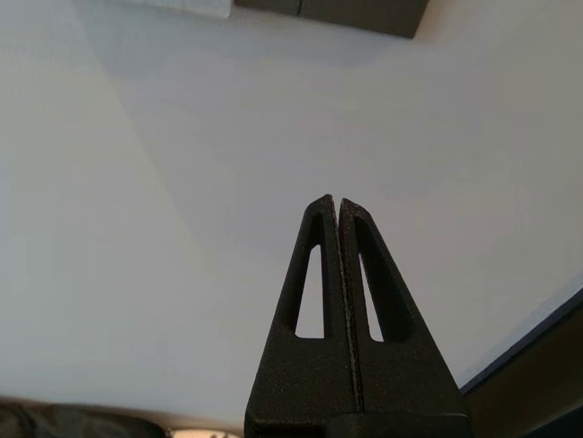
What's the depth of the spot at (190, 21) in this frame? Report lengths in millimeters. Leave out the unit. 208
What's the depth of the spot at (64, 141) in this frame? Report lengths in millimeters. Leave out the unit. 265
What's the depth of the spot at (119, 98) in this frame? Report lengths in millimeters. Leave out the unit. 241
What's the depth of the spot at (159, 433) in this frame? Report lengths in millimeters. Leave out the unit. 627
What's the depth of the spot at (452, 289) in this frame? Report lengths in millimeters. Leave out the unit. 379
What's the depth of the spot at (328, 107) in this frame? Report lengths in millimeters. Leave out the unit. 241
